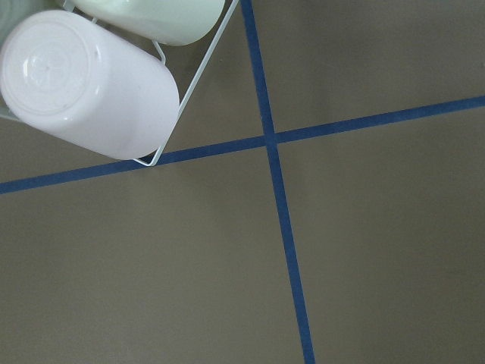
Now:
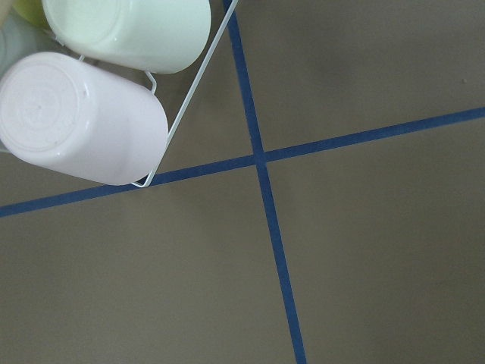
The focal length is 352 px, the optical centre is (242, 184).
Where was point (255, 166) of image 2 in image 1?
[265, 147]
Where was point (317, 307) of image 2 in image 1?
[325, 293]
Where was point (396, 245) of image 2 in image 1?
[407, 232]
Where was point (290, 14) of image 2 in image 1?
out of view
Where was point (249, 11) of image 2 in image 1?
out of view
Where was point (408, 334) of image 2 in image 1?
[417, 322]
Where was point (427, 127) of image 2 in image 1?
[444, 112]
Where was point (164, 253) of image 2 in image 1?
[169, 234]
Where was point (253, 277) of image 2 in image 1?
[260, 261]
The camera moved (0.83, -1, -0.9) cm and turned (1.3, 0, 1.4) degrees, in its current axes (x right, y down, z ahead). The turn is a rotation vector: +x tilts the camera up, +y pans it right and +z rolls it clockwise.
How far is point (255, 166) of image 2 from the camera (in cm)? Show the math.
In image 1: (265, 147)
Lens distortion: small
Without the rotation = (265, 147) rotated by (-1.3, 0, -1.4) degrees = (264, 155)
Shift in y = 155 - 166 = -11 px
Pixels from centre = 155 - 184 = -29 px
Depth = (focal length * move down - pixels from centre * move ahead) / shift = (352 * (-1) - (-29) * (-0.9)) / (-11) = (-352 - 26.1) / (-11) = -378.1 / (-11) = 34.4 cm
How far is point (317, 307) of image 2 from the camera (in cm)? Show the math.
In image 1: (325, 293)
Lens distortion: small
Without the rotation = (325, 293) rotated by (-1.3, 0, -1.4) degrees = (328, 300)
Shift in x = 328 - 317 = 11 px
Pixels from centre = 328 - 242 = 86 px
Depth = (focal length * move right - pixels from centre * move ahead) / shift = (352 * 0.83 - 86 * (-0.9)) / 11 = (292.16 - (-77.4)) / 11 = 369.56 / 11 = 33.6 cm
